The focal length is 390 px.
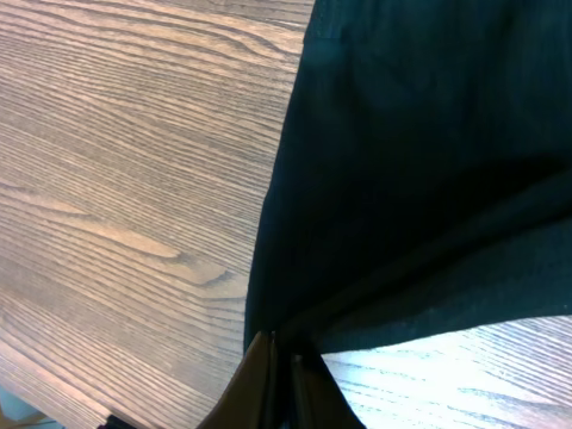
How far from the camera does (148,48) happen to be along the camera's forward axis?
0.248 metres

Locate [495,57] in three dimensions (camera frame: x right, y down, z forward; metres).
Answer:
(0.099, -0.074, 0.181)

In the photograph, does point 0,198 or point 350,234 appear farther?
point 0,198

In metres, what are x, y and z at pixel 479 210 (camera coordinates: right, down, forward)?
(0.101, -0.002, 0.201)

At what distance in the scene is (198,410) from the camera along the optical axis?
12.91 inches

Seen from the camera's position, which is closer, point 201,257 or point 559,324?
point 559,324

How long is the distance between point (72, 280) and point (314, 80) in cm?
27.5

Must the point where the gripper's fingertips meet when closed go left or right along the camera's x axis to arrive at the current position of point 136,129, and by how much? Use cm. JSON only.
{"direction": "left", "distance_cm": 10.3}

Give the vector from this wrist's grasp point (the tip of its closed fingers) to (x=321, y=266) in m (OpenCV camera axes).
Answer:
(0.022, -0.002, 0.141)

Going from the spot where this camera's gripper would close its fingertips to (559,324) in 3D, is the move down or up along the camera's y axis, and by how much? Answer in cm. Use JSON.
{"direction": "down", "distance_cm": 2.5}

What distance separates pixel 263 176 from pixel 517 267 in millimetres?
150

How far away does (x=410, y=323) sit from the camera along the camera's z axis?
8.87 inches

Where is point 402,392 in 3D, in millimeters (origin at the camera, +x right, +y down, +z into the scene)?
(75, 116, 250)

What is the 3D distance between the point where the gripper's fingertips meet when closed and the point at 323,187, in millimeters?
142

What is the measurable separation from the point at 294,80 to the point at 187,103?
74 millimetres

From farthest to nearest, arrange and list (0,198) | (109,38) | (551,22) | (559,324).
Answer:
(0,198) → (109,38) → (559,324) → (551,22)

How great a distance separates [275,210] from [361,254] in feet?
0.194

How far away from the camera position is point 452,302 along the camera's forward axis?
21.4cm

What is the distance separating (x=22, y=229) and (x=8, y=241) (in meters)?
0.026

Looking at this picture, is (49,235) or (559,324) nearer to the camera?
(559,324)

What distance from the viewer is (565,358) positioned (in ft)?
0.679

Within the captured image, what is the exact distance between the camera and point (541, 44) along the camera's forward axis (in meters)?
0.173

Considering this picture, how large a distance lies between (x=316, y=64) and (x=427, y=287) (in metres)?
0.138

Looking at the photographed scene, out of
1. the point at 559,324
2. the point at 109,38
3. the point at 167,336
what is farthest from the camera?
the point at 167,336

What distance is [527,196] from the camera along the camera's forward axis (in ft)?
0.626

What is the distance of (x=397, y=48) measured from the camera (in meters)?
0.195

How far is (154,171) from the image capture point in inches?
10.77
